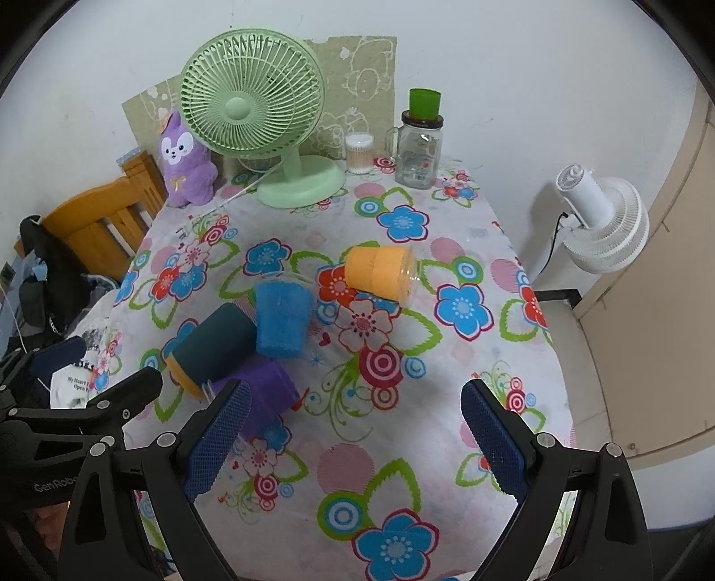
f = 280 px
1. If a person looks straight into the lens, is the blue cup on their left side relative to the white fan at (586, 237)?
no
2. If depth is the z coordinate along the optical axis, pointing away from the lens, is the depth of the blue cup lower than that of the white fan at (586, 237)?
yes
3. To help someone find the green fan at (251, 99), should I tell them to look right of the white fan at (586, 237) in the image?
no
